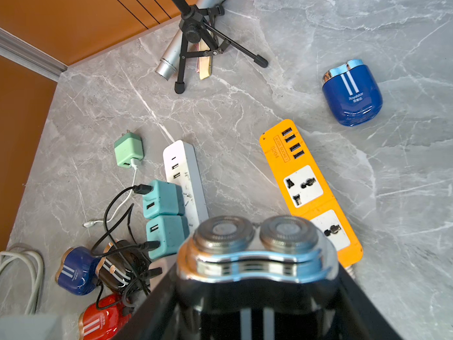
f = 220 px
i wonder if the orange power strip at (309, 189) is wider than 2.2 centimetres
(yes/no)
yes
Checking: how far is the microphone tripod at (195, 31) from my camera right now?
30.9 centimetres
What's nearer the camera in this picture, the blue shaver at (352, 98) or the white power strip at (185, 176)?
the blue shaver
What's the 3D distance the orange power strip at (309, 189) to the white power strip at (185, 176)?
17.6 centimetres
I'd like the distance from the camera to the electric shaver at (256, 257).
6.4 centimetres
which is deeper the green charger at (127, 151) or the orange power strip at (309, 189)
the green charger
